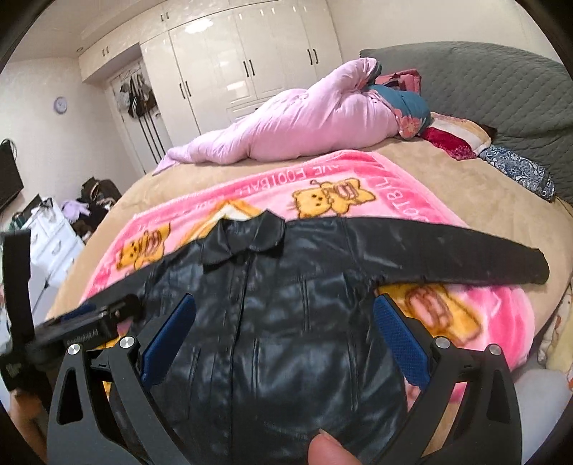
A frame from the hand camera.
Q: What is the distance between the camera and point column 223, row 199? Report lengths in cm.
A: ~68.7 centimetres
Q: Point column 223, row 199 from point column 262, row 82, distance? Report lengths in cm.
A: ~227.2 centimetres
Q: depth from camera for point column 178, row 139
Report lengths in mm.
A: ~2359 millimetres
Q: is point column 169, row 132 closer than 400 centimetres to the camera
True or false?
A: true
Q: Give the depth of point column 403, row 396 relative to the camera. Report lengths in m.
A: ~0.168 metres
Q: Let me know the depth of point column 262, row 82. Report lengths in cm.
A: ~217.6 centimetres
